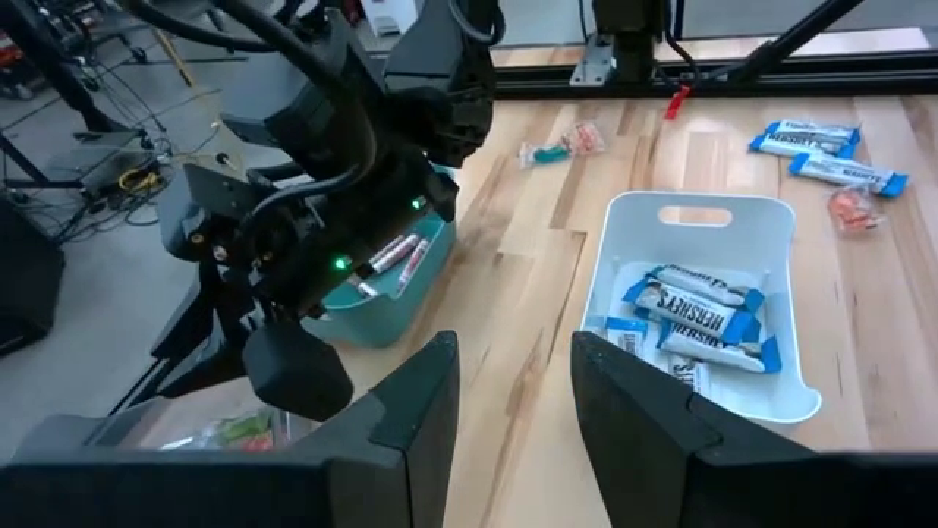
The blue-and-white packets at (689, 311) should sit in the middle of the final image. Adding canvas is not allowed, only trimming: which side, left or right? Left
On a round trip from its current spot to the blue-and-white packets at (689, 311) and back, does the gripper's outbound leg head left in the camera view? No
